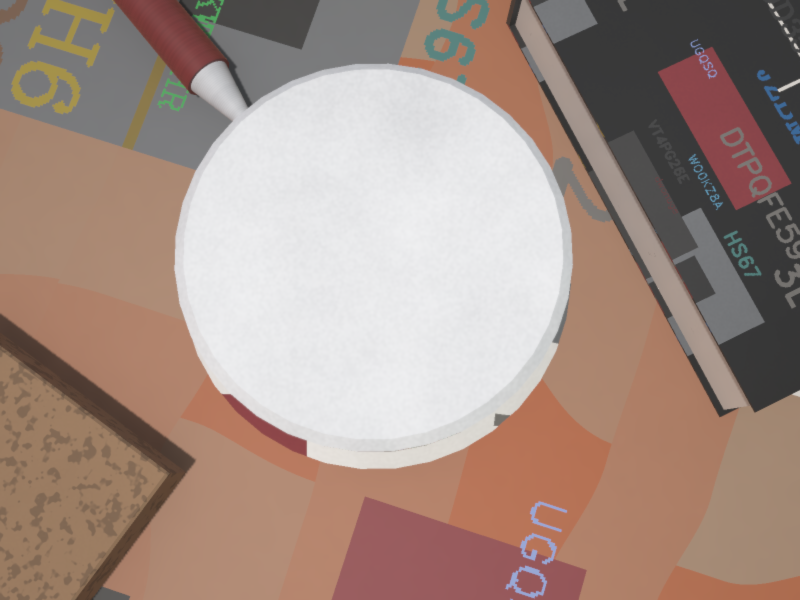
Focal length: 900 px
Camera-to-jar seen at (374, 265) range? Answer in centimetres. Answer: roughly 15 centimetres
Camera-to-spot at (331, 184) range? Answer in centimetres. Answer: roughly 16 centimetres
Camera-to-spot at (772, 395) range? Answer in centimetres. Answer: roughly 25 centimetres
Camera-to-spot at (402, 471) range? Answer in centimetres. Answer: roughly 27 centimetres
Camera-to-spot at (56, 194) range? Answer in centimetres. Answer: roughly 29 centimetres
